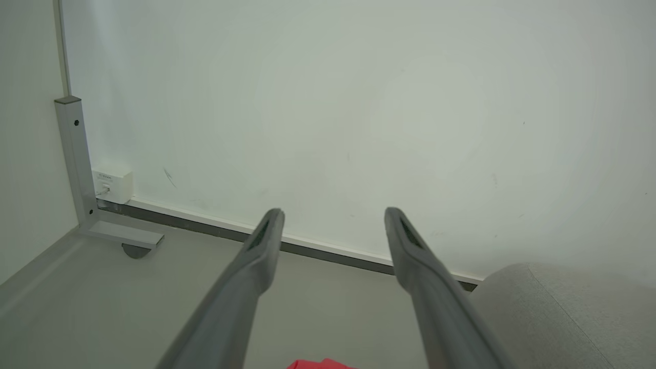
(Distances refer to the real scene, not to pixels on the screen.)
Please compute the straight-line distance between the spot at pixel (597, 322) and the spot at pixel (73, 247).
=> about 116.6 centimeters
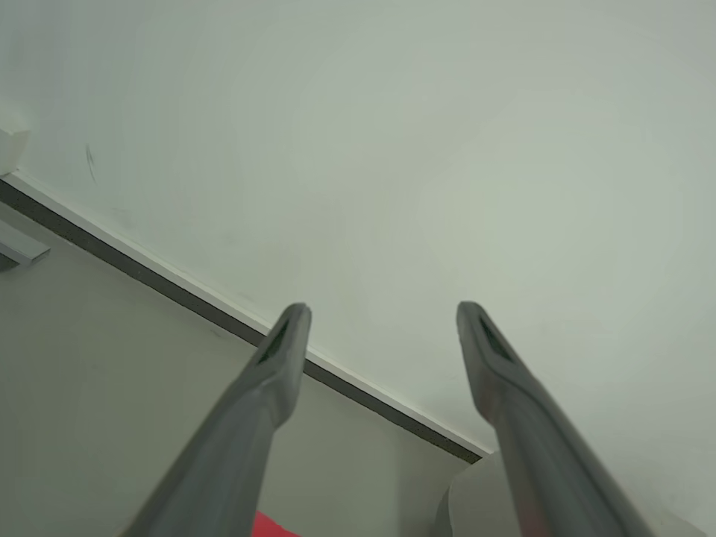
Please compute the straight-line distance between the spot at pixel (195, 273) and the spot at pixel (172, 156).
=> about 22.6 centimeters
